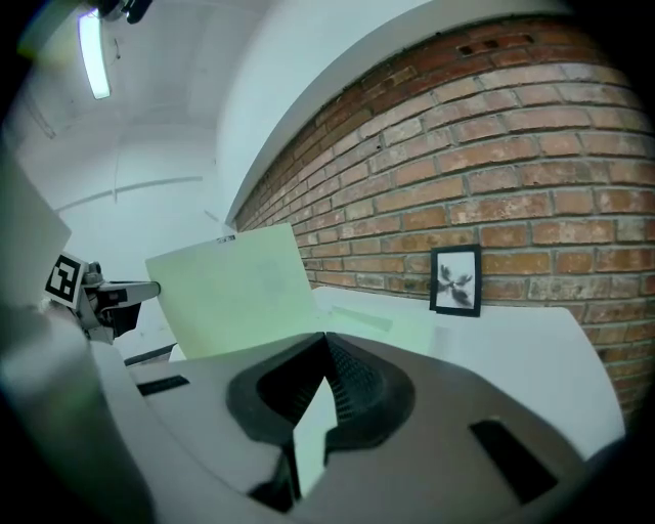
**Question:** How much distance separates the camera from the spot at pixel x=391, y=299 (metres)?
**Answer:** 0.426 metres

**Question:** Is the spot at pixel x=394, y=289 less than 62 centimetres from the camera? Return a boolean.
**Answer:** true

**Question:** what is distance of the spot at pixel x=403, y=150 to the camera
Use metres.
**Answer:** 0.327 metres

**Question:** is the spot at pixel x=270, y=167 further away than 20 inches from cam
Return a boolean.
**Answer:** true

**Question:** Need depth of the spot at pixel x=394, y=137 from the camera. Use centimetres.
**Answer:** 33.2 centimetres

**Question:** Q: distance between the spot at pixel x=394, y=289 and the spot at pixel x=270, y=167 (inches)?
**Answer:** 37.4 inches

